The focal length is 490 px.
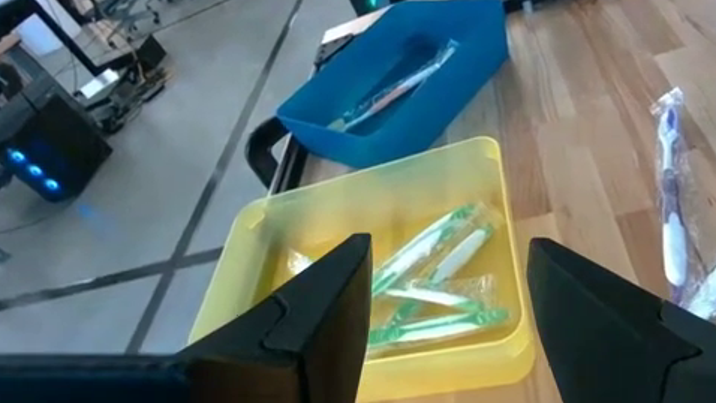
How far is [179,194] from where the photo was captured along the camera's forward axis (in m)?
2.631

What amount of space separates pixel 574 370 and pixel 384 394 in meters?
0.279

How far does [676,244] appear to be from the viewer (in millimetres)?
315

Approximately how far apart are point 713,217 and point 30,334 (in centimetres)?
267.7

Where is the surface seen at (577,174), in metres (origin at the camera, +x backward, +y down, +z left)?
(-0.403, -0.023, -0.191)

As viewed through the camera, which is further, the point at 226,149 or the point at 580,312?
the point at 226,149

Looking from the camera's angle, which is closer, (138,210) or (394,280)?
(394,280)

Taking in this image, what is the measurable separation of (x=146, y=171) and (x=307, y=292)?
3186 mm

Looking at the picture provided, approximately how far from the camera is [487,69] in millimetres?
554

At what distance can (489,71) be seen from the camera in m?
0.555

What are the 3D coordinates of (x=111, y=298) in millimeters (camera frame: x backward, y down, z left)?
(-2224, 418, 1055)

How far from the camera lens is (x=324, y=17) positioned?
353.2 centimetres

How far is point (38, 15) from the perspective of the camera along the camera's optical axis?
3.727 m

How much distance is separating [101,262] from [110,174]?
912 mm

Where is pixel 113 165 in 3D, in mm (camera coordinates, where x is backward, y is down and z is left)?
(-3294, -236, 1569)

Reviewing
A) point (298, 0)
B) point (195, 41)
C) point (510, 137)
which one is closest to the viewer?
point (510, 137)

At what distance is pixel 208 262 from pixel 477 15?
1.754 meters

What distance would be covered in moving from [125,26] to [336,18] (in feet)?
9.041

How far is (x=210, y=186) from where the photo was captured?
253.4cm

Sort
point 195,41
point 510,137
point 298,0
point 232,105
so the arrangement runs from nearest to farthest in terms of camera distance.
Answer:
point 510,137
point 232,105
point 298,0
point 195,41

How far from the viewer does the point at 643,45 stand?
0.476 meters

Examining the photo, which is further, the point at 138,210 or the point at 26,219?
the point at 26,219

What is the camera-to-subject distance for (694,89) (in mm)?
404
